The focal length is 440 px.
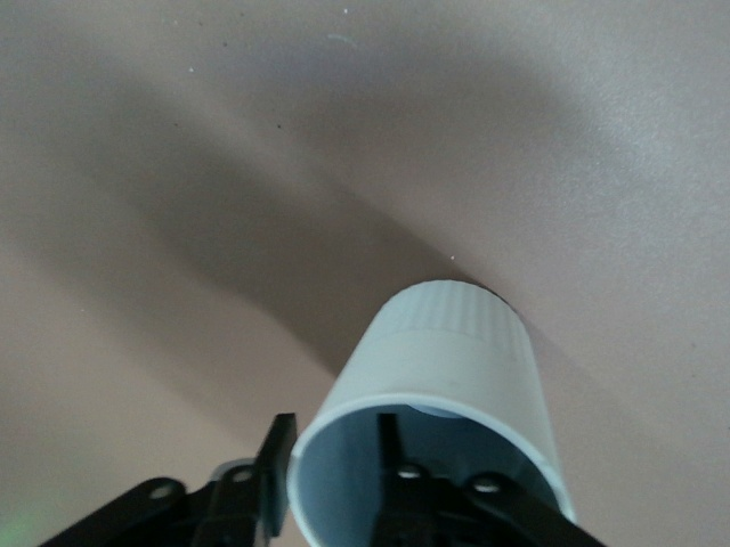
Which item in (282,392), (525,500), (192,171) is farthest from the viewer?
(282,392)

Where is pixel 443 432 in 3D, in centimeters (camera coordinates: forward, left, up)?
(19.9, -3.4, -7.1)

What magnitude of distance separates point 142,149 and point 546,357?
0.212 metres

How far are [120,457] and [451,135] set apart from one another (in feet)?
0.965

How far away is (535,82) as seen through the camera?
161 mm

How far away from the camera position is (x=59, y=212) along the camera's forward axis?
23.5 centimetres

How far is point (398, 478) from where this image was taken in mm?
114

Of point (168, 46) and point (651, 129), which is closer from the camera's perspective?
point (651, 129)

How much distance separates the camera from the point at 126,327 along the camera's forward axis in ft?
0.827

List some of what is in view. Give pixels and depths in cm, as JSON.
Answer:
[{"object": "cup", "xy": [451, 353], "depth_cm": 13.8}]

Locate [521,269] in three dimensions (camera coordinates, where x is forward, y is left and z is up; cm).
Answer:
(18.6, -6.5, 0.2)

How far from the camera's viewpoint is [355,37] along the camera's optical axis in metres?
0.170

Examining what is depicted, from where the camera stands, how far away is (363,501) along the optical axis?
16.0cm

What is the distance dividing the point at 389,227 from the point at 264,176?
0.202 ft

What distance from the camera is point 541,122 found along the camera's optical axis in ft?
0.541

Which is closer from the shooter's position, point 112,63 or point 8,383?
point 112,63

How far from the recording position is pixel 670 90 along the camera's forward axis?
152 millimetres

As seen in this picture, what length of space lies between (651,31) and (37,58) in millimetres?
259
